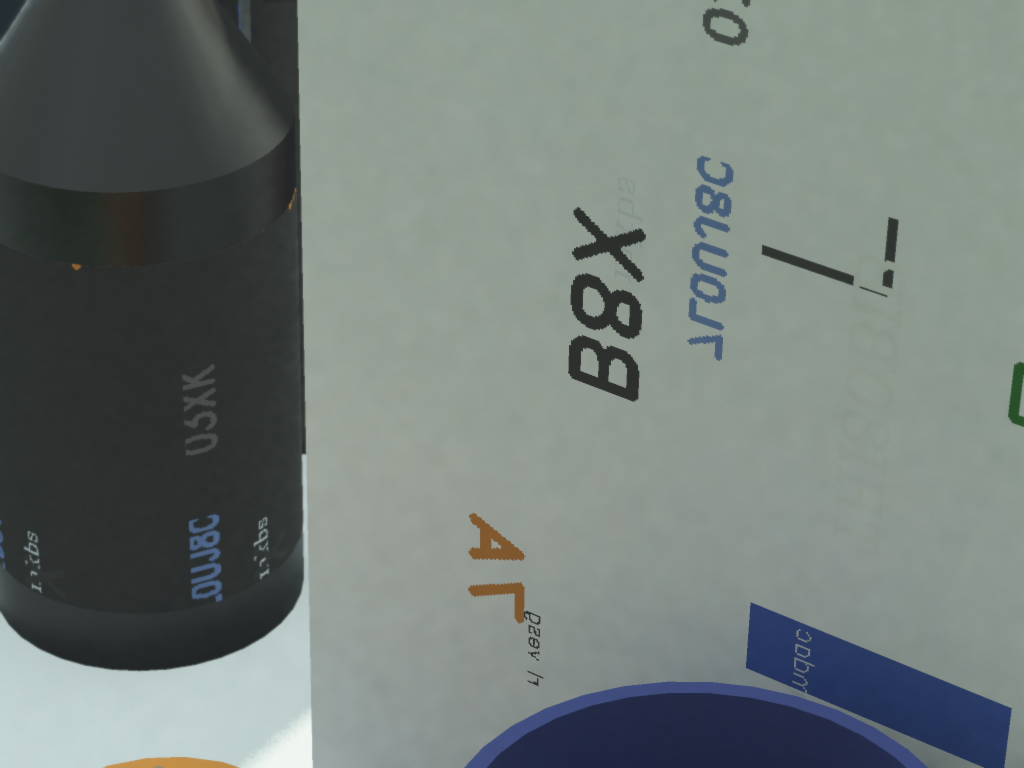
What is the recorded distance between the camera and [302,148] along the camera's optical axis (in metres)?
0.534

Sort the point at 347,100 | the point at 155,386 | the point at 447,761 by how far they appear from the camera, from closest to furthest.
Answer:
1. the point at 347,100
2. the point at 447,761
3. the point at 155,386

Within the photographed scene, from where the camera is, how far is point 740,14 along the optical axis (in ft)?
1.535

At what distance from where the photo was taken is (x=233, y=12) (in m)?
0.864

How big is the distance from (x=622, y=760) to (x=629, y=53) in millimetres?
114

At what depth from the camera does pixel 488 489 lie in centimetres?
54.3

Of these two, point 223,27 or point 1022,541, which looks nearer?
point 1022,541

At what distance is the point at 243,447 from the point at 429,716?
0.089m

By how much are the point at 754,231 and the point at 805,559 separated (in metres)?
0.058

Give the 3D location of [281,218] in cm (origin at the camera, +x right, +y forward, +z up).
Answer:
(-4.6, 62.7, 3.3)

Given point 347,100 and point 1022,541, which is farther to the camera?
point 347,100

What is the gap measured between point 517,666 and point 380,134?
0.335 ft

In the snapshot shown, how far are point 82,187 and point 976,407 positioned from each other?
20.3 cm

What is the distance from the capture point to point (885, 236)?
18.49 inches

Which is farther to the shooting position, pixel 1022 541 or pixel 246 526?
pixel 246 526

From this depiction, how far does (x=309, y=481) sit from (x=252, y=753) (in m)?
0.089

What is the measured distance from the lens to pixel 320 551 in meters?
0.577

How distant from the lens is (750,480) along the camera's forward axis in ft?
1.662

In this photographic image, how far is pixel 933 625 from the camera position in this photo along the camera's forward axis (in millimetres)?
497

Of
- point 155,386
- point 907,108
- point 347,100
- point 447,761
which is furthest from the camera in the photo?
point 155,386

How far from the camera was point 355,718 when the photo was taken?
1.940 feet

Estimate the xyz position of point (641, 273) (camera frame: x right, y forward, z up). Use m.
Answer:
(0.021, 0.501, 0.018)

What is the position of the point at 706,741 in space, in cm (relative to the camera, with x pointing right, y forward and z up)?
(3.1, 50.2, -5.8)
